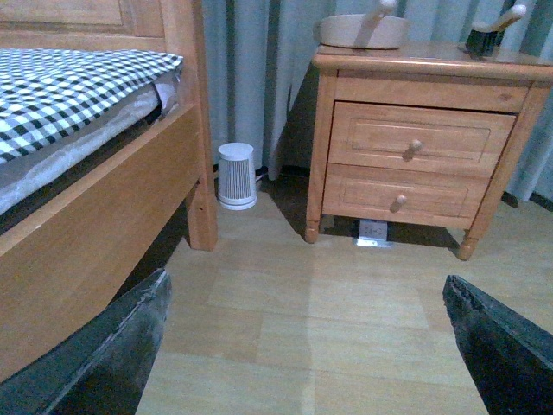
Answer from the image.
How much more must the gripper move forward for its fingers to be level with the checked cover at (x=70, y=86)? Reply in plain English.
340 mm ahead.

Where's the checked cover at (x=70, y=86) relative to the claw, left or right? Reply in plain English.
Left, that's it.

